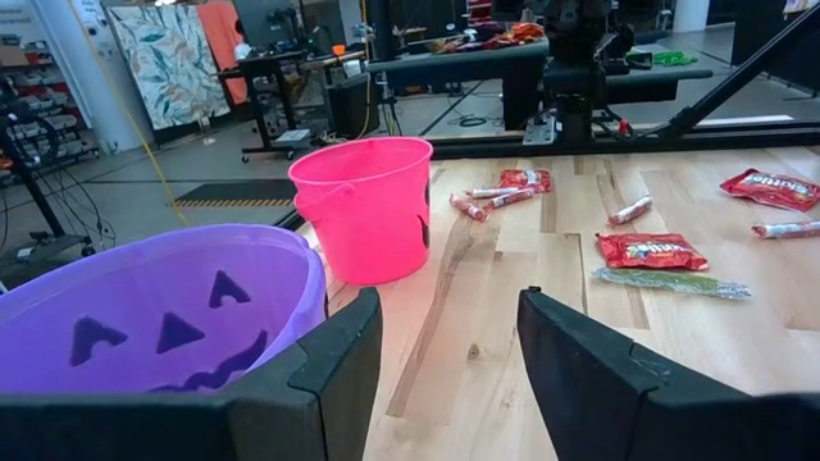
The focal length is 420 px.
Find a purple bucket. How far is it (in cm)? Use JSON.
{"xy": [169, 313], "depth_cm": 25.6}
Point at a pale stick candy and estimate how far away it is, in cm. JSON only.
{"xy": [682, 282], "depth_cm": 35.4}
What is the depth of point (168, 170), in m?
4.455
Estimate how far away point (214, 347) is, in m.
0.271
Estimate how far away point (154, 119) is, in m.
5.436
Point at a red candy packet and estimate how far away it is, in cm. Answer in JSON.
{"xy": [787, 192], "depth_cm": 45.3}
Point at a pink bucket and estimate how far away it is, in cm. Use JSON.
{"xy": [386, 229], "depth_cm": 38.5}
